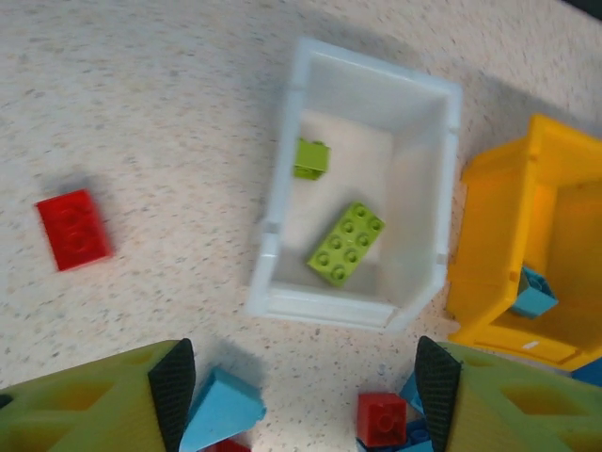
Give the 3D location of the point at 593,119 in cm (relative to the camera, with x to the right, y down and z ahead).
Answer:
(31.1, -11.3, 38.6)

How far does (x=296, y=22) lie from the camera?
1.036 ft

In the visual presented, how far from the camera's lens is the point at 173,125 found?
0.282m

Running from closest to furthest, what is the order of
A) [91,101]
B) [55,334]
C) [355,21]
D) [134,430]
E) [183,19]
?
[134,430] → [55,334] → [91,101] → [183,19] → [355,21]

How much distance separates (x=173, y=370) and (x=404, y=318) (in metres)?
0.209

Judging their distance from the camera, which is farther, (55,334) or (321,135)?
(321,135)

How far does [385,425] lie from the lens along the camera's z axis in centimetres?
27.3

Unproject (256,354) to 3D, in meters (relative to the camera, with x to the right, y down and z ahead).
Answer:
(-0.034, 0.098, 0.278)

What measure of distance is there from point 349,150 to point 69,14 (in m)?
0.239

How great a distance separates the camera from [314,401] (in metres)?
0.284

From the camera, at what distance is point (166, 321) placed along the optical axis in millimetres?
266

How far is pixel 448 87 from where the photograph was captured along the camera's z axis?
0.254 metres

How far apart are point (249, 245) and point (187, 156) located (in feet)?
0.273

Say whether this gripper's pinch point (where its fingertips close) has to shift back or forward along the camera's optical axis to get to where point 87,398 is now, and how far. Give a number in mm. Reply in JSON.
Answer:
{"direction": "back", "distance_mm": 23}

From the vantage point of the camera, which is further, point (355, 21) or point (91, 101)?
point (355, 21)

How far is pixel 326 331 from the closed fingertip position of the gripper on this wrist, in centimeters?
20.7

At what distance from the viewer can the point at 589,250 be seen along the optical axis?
0.313 metres

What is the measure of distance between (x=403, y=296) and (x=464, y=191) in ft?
0.452

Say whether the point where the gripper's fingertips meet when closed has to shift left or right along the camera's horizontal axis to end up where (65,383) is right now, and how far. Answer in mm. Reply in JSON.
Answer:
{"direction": "left", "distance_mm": 45}

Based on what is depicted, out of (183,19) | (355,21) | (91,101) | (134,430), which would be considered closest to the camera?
(134,430)

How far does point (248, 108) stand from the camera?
29.7 cm

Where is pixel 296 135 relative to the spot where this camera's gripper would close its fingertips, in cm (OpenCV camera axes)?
(-0.4, -8.9, 13.1)

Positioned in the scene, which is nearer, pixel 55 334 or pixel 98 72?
pixel 55 334

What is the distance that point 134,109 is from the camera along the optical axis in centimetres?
27.6

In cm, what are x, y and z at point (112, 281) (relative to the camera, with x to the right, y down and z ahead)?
(-13.5, 4.0, 26.0)

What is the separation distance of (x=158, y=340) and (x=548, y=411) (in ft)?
0.829

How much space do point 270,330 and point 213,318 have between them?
4.4cm
